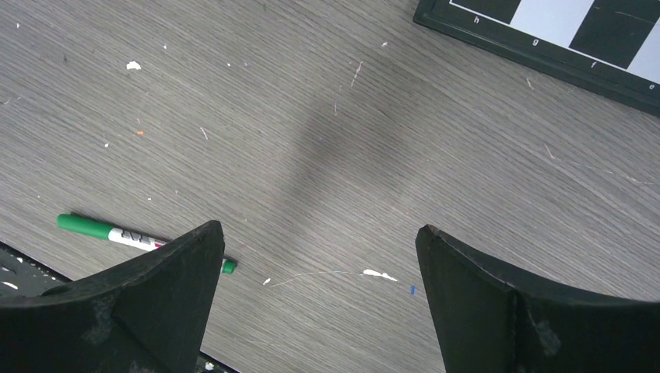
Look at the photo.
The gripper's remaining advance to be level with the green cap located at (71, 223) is 2.6 inches.
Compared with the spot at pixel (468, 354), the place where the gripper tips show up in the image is higher.
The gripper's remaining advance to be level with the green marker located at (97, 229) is 2.4 inches.
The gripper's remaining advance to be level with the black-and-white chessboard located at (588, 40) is 4.0 inches.
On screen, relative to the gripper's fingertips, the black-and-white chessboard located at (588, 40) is higher.
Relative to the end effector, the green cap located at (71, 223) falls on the left.
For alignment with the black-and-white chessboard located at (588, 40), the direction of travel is right.
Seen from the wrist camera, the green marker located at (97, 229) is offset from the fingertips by 6.9 inches to the left.
